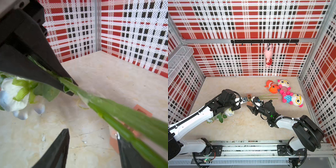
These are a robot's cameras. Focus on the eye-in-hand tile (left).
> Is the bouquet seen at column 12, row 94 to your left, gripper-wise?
Yep
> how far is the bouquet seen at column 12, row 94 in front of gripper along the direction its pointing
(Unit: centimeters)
5.9 cm
